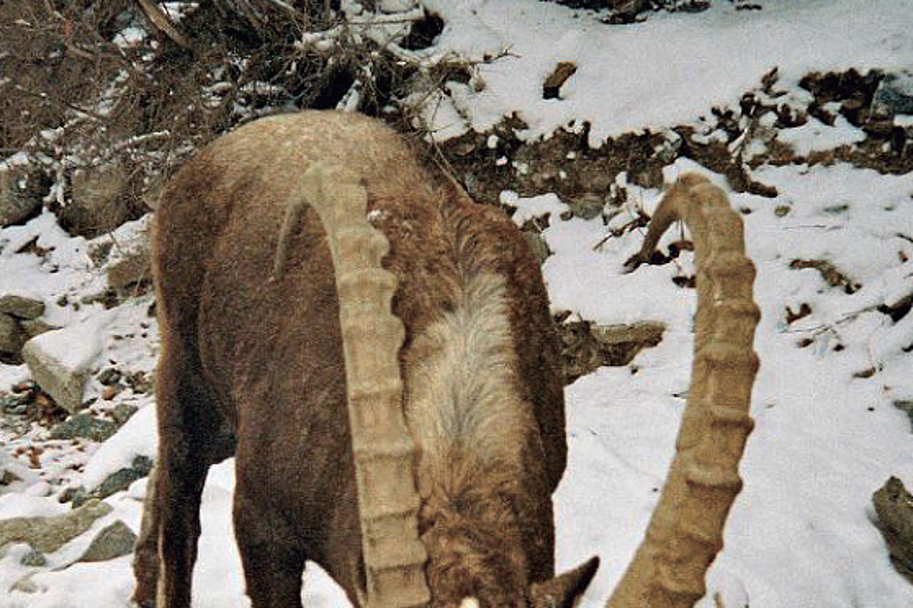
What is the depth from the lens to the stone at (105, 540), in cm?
502.7
